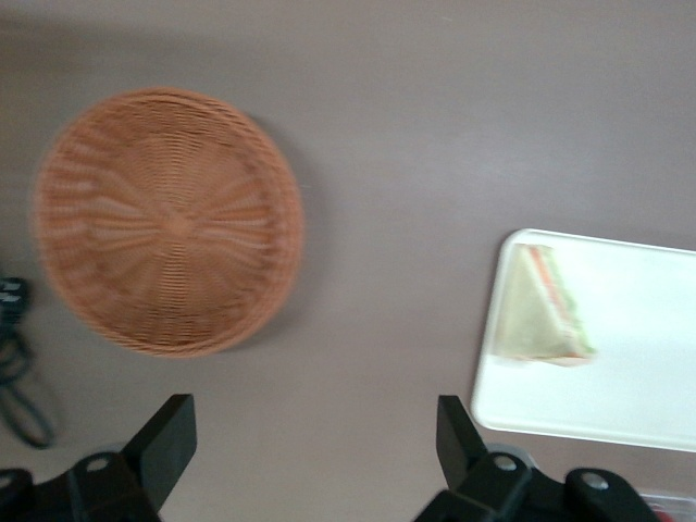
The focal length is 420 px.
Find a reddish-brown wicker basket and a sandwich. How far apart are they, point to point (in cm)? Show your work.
Reddish-brown wicker basket: at (168, 223), depth: about 50.1 cm
Sandwich: at (548, 308), depth: about 46.7 cm
Offset in the image plane: about 44.9 cm
Depth offset = 50.1 - 46.7 = 3.4 cm
Straight-line distance = sqrt(offset in the image plane^2 + depth offset^2) = sqrt(44.9^2 + 3.4^2) = 45.0 cm
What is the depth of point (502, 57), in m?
0.49
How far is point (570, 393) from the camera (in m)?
0.56
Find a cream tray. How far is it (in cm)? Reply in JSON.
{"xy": [642, 381], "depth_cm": 55.6}
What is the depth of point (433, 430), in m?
0.56
